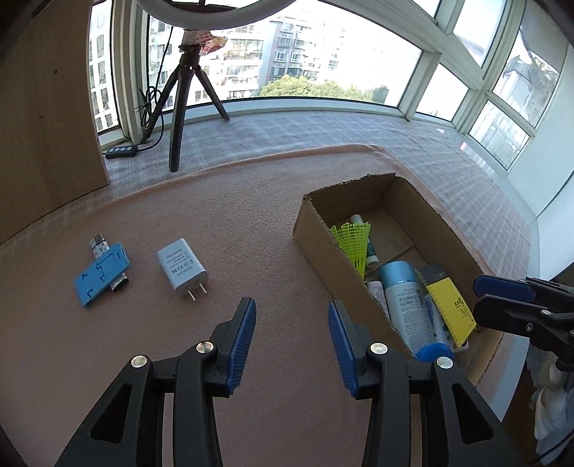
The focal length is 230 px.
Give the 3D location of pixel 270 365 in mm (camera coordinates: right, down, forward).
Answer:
(-15, 116, 178)

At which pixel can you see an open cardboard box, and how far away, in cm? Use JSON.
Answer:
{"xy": [317, 228], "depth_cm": 21.1}

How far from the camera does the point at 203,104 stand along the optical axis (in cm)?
41.9

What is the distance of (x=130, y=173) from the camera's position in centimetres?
29.5

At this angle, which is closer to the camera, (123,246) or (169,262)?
(169,262)

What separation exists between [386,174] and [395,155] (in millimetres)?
266

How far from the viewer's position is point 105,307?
6.75 inches

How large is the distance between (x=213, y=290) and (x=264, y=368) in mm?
89

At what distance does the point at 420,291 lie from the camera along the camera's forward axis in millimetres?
214

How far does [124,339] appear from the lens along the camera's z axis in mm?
160

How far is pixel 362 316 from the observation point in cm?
18.7

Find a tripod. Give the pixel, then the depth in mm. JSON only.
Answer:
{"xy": [183, 102], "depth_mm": 275}

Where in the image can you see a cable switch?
(122, 152)

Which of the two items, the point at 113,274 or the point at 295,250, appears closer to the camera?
the point at 113,274

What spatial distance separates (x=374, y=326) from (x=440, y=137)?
946 mm

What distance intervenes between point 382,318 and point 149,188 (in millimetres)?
315

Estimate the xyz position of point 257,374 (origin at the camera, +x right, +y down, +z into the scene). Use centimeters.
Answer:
(-2.7, 12.2, 17.1)

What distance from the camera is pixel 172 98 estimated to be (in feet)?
1.217

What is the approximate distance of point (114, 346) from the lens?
0.152m

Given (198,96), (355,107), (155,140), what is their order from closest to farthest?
(155,140) → (198,96) → (355,107)

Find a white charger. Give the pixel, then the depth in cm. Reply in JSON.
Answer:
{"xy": [182, 267], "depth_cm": 19.6}

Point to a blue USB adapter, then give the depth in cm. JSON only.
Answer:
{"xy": [102, 275], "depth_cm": 17.8}
